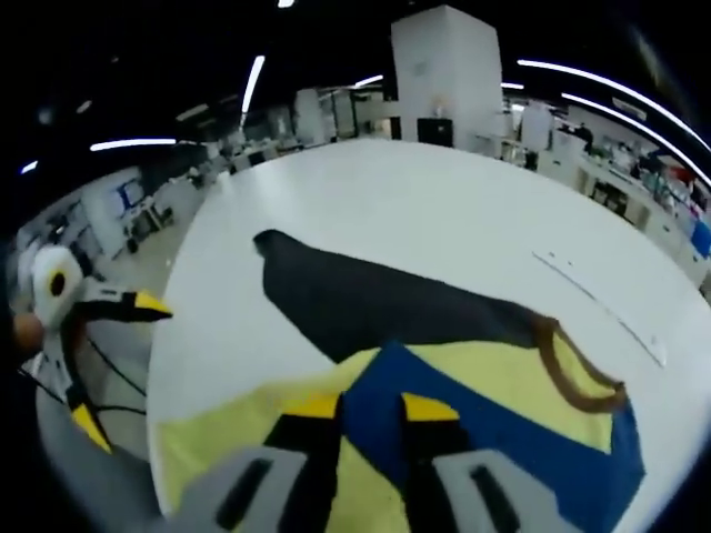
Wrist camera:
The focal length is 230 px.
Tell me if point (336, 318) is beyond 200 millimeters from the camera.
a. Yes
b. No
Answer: a
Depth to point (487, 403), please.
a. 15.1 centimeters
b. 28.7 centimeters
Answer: a
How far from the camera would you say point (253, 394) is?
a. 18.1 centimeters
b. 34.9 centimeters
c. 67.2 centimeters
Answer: a
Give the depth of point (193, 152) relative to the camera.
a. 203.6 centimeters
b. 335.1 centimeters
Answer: b
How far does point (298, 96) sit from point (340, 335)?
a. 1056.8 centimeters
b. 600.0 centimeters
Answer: b
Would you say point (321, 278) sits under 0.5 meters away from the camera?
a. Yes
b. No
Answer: a
